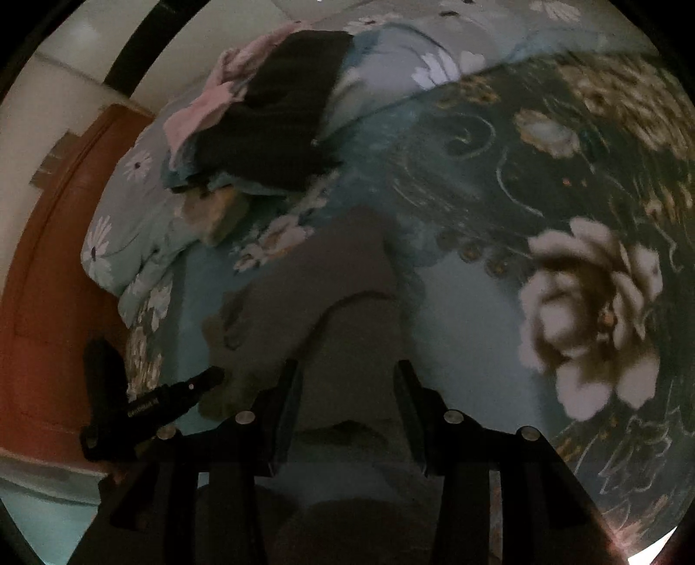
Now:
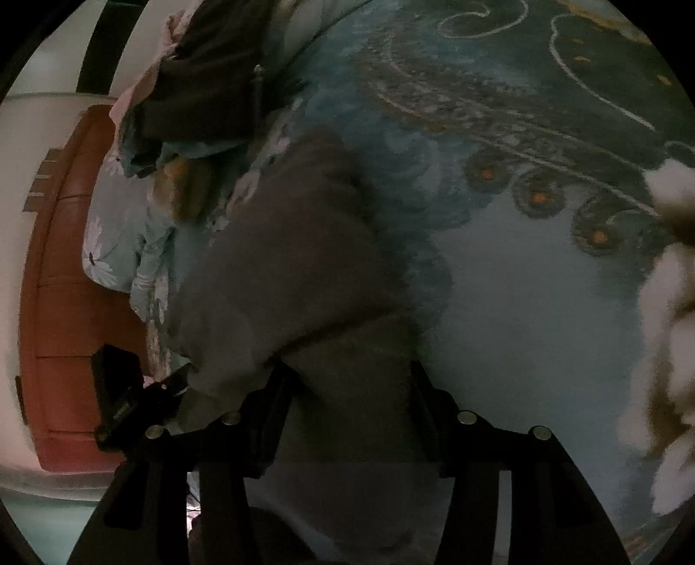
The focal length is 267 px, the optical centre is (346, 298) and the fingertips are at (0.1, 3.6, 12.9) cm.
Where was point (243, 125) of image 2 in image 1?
[295, 181]
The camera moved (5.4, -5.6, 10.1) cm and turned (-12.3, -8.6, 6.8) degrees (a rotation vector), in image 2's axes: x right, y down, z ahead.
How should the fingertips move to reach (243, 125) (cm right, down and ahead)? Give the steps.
In image 1: (295, 181)
Lens distortion: too large to triangulate
Estimated depth ≈ 19.9 cm
Right of the camera ≈ -9.7 cm
Down from the camera ≈ -16.2 cm
Offset = (right, down, depth) - fingertips = (-9.7, -16.2, 19.9) - (0.1, 3.6, 12.9) = (-9.8, -19.8, 7.0) cm
Between the fingers? no
